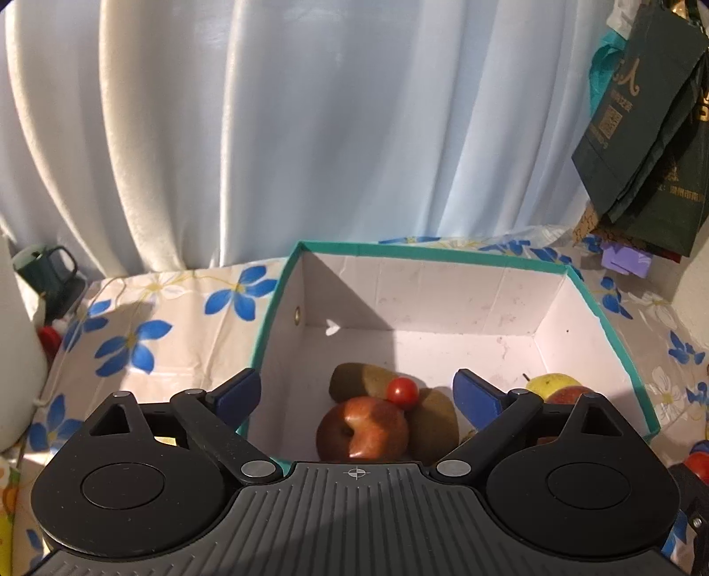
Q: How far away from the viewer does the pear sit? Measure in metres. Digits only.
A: 0.250
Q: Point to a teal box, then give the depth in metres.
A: <523, 262>, 0.302m
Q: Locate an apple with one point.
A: <361, 428>
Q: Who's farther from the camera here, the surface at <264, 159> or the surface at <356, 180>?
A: surface at <356, 180>
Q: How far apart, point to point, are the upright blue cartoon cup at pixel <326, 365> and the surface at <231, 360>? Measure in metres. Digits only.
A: not in this picture
